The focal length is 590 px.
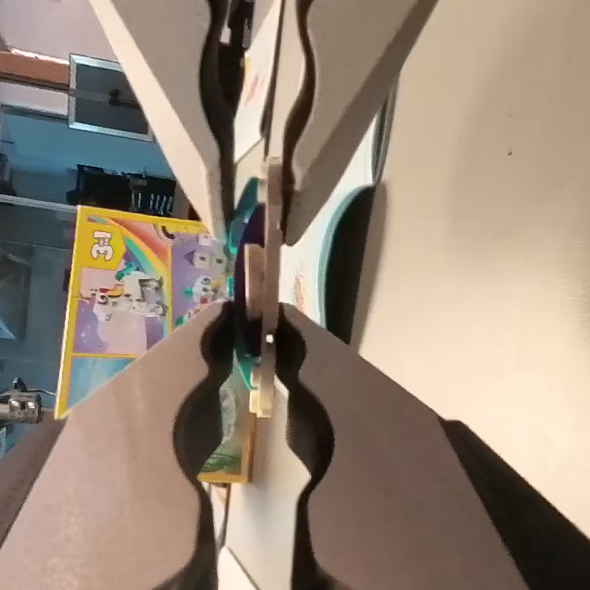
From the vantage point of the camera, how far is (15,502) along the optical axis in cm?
7.5

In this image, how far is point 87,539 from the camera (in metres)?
0.07

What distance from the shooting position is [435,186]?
0.21 m

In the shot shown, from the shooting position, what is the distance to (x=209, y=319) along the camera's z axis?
4.81 inches

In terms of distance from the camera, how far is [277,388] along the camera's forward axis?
0.36 meters

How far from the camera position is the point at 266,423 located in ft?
1.30

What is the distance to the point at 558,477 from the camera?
0.13m
